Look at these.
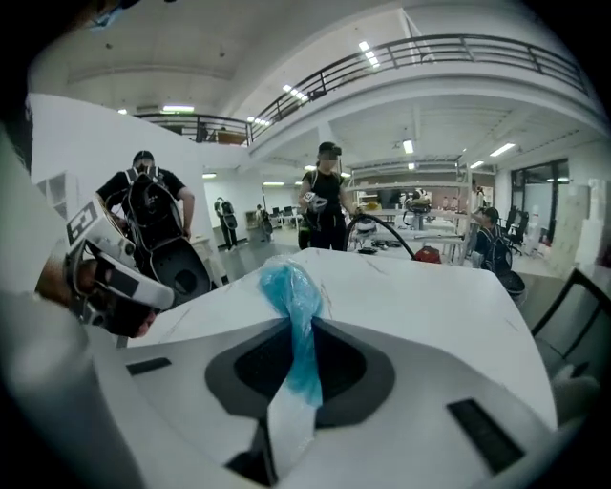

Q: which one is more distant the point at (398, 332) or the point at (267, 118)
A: the point at (267, 118)
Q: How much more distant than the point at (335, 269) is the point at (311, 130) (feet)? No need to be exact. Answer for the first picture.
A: approx. 6 feet
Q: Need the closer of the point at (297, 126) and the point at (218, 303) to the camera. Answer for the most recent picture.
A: the point at (218, 303)
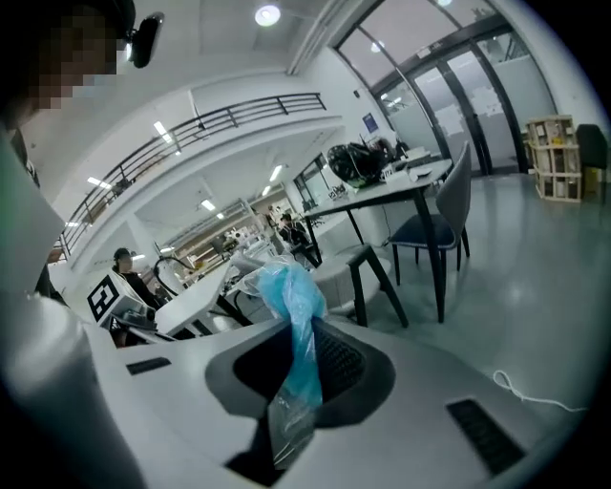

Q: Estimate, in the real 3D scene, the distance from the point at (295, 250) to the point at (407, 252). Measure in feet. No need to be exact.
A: approx. 4 feet
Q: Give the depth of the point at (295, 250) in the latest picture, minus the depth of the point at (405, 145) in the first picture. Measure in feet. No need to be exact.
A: -6 feet
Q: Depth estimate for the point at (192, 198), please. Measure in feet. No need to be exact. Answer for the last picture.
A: approx. 11 feet
